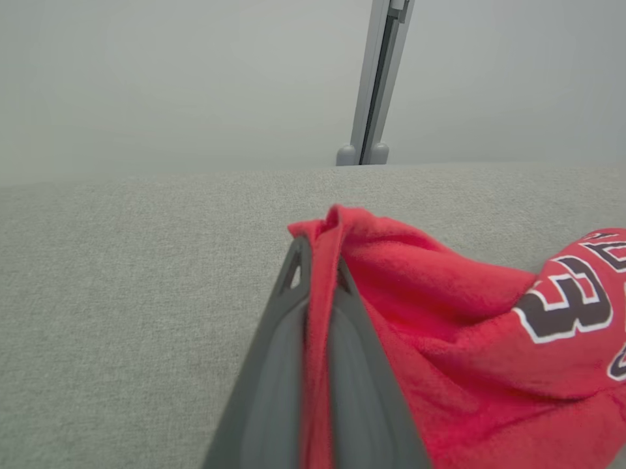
Is it the case that point <210, 271> lies farther from the camera than point <458, 359>?
[1] No
[2] Yes
2
Compute the norm of the vector from point <458, 359> to point <210, 271>.
[1] 11.9 centimetres
[2] 27.4 centimetres
[3] 18.0 centimetres
3
How much distance separates the camera from point <265, 184>?
[1] 8.0 centimetres
[2] 16.7 centimetres
[3] 34.9 centimetres
3
